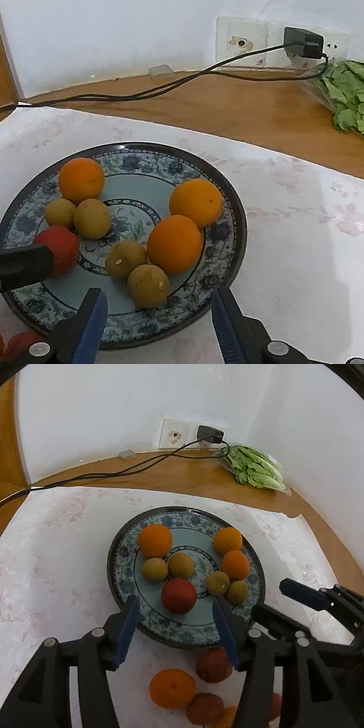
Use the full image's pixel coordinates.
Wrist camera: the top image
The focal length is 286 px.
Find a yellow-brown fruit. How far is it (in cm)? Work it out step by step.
Pixel: (147, 286)
Opposite edges: (135, 267), (161, 305)
Size in the image = sqrt((161 - 135)^2 + (305 - 267)^2) = 46 px
Real size ≈ 2.5 cm
Distance = focal length * real size / size in the image = 286 * 2.5 / 46 = 15.5 cm
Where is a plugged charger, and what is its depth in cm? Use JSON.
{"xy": [301, 43], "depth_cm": 32.6}
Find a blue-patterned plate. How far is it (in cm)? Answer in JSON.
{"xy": [132, 161], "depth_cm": 24.3}
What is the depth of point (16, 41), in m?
0.33
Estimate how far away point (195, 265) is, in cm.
17.8
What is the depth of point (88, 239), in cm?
19.7
